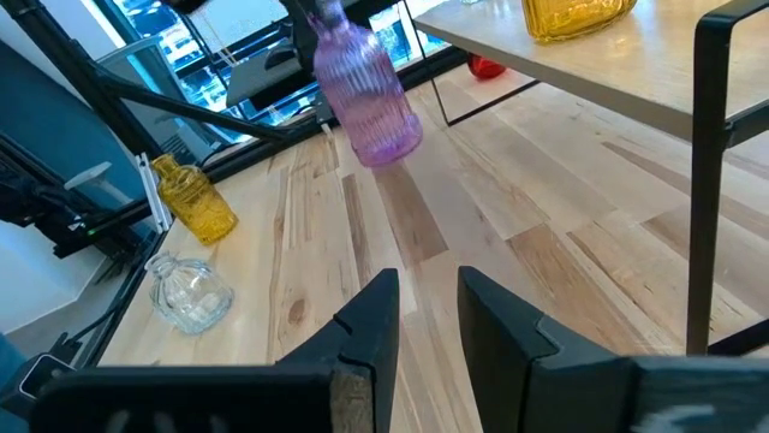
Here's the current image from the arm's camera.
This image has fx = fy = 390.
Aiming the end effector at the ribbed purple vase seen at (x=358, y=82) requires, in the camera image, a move up.
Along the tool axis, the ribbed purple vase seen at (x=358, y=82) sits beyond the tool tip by 230 millimeters.
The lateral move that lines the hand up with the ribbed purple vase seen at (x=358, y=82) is 38 millimeters to the left.
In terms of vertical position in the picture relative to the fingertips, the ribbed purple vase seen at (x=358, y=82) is further up.
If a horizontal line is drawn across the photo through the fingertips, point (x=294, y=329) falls below it.
